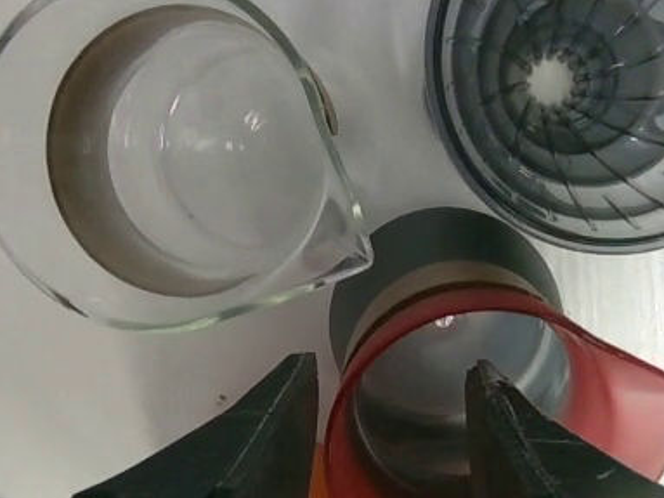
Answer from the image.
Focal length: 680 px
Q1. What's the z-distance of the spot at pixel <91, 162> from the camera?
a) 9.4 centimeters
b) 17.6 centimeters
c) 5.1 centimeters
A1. b

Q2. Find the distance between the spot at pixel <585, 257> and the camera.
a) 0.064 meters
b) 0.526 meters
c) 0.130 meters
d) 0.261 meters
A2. d

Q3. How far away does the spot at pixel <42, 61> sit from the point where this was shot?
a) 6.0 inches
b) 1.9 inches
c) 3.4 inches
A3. a

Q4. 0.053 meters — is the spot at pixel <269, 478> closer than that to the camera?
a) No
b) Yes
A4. a

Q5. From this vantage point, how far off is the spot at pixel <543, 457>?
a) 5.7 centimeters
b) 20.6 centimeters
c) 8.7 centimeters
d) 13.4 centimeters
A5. c

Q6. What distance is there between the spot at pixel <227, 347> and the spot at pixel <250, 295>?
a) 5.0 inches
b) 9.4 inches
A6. a

